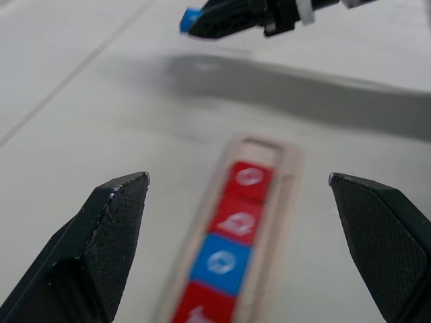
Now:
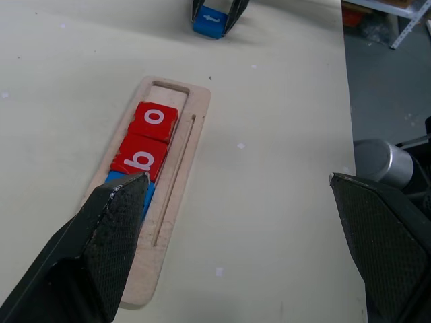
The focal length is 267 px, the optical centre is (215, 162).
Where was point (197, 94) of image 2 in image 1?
[289, 152]
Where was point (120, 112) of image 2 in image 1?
[213, 169]
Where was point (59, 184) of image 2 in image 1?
[159, 241]
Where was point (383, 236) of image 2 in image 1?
on the gripper
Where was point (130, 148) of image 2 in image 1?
[226, 210]
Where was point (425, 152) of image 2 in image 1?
out of view
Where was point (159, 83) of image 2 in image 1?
[250, 140]
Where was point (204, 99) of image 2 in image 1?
[297, 157]
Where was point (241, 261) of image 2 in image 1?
out of view
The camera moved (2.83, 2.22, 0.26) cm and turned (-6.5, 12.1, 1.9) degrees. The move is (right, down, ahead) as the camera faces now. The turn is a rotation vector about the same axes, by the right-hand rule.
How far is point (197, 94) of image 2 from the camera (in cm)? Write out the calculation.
Same point in image 1: (289, 152)
Lens distortion: small
With the camera's turn undone = (289, 152) rotated by (6.5, -12.1, -1.9) degrees = (230, 121)
Parallax in x = 230 - 197 = 33 px
Pixels from centre = 230 - 215 = 15 px
Depth = (focal length * move right - pixels from centre * move ahead) / parallax = (267 * 2.83 - 15 * 0.26) / 33 = (755.61 - 3.9) / 33 = 751.71 / 33 = 22.8 cm
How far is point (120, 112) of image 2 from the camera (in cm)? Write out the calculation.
Same point in image 1: (213, 169)
Lens distortion: small
With the camera's turn undone = (213, 169) rotated by (6.5, -12.1, -1.9) degrees = (155, 139)
Parallax in x = 155 - 120 = 35 px
Pixels from centre = 155 - 215 = -60 px
Depth = (focal length * move right - pixels from centre * move ahead) / parallax = (267 * 2.83 - (-60) * 0.26) / 35 = (755.61 - (-15.6)) / 35 = 771.21 / 35 = 22.0 cm
